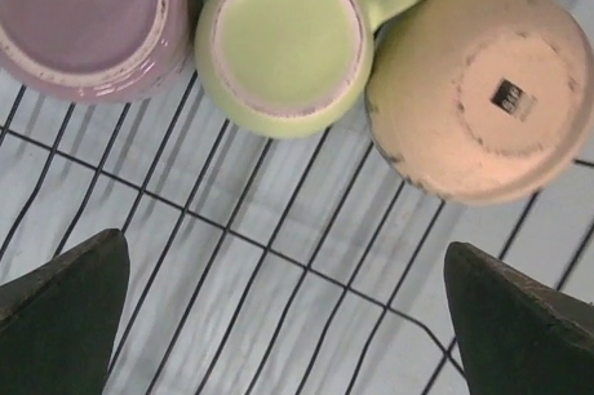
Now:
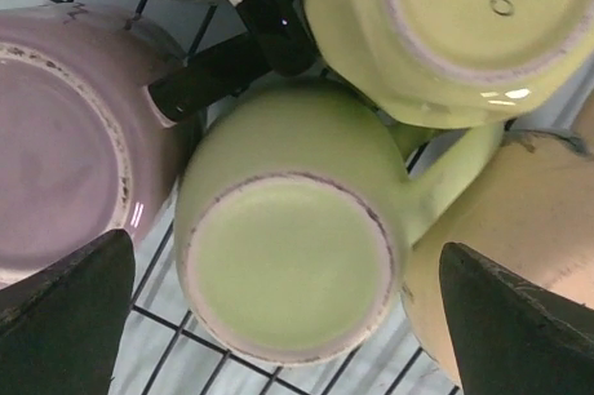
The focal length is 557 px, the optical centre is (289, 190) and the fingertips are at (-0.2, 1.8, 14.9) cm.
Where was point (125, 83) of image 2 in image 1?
out of view
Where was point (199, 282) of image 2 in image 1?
[224, 54]
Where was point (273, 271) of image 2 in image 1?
[277, 41]
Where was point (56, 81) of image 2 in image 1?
out of view
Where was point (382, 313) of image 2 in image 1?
[357, 70]
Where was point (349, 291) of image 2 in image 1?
[332, 54]
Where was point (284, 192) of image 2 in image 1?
out of view
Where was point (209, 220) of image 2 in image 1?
[230, 1]
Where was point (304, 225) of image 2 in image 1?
[297, 3]
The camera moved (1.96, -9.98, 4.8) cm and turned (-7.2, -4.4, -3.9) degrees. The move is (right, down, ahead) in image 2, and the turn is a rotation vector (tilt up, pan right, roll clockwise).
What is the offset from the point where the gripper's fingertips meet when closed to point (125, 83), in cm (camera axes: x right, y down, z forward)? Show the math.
Same point in image 1: out of view, so can't triangulate
Depth ≈ 15.4 cm
Right of the camera = (x − centre x) × depth ÷ focal length = (125 − 289) × 15.4 ÷ 557 = -4.5 cm
Down from the camera = (y − centre y) × depth ÷ focal length = (83 − 190) × 15.4 ÷ 557 = -3.0 cm
From the fingertips = (right, down, depth) − fingertips = (-4.5, -3.0, 15.4) − (-0.2, 1.8, 14.9) = (-4.3, -4.8, 0.5) cm
Would the fingertips close on that exact spot? no
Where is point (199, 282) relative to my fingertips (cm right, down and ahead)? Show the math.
Same point in image 1: (224, 54)
Lens distortion: small
Corrected for the turn = (224, 54) rotated by (7.2, 4.4, 3.9) degrees = (277, -25)
Disparity in y = -25 − 282 = -307 px
Pixels from centre = -25 − 190 = -215 px
Depth = (focal length × move down − pixels from centre × move ahead) ÷ disparity = (557 × (-9.98) − (-215) × 4.8) ÷ (-307) = (-5558.86 − (-1032)) ÷ (-307) = -4526.86 ÷ (-307) = 14.7 cm
Right of the camera = (x − centre x) × depth ÷ focal length = (199 − 289) × 14.7 ÷ 557 = -2.4 cm
Down from the camera = (y − centre y) × depth ÷ focal length = (282 − 190) × 14.7 ÷ 557 = 2.4 cm
From the fingertips = (right, down, depth) − fingertips = (-2.4, 2.4, 14.7) − (-0.2, 1.8, 14.9) = (-2.2, 0.6, -0.2) cm
Would the fingertips close on that exact spot? maybe
